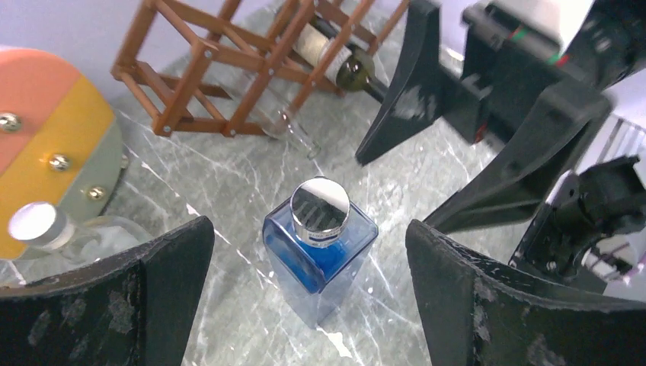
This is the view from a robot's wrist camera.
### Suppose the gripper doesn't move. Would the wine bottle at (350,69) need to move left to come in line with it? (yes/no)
yes

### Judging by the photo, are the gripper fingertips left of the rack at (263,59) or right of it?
right

